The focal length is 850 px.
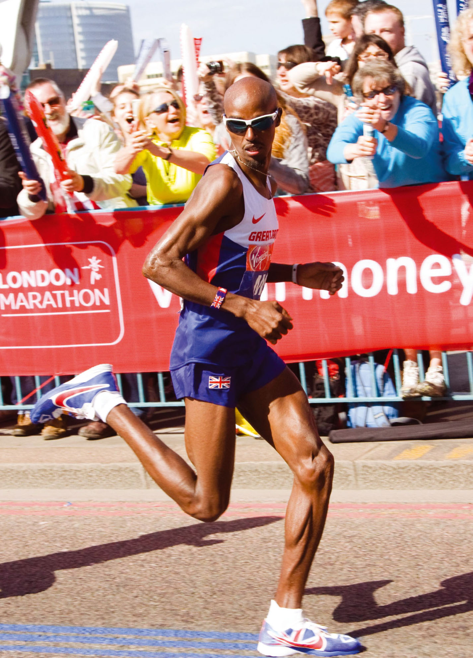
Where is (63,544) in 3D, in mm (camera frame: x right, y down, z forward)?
(-956, 1192, 4695)

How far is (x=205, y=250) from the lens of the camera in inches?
128

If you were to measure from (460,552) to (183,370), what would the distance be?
1.79 meters

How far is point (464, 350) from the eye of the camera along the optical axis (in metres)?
5.77

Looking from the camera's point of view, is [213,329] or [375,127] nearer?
[213,329]

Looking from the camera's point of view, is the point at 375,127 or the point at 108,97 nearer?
the point at 375,127

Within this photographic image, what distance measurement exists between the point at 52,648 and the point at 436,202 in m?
3.75

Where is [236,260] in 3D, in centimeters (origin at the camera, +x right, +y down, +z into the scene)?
(0, -27, 328)

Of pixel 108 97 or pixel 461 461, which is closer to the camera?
pixel 461 461

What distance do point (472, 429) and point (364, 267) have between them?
131 centimetres

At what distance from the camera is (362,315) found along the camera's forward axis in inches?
234

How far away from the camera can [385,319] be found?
19.3ft

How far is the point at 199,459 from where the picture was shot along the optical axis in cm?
336

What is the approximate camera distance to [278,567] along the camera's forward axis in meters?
4.13

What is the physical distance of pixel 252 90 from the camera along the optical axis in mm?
3146

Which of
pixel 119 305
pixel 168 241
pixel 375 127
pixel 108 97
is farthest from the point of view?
pixel 108 97

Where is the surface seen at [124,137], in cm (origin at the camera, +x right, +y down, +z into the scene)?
(-94, -161, 711)

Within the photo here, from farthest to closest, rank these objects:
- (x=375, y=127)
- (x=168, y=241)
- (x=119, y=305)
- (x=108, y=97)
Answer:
(x=108, y=97)
(x=119, y=305)
(x=375, y=127)
(x=168, y=241)

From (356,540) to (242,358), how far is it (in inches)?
62.0

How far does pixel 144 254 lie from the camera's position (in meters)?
6.40

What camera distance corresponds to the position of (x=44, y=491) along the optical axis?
590 centimetres

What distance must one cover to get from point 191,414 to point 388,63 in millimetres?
3102

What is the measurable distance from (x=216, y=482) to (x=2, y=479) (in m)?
3.10
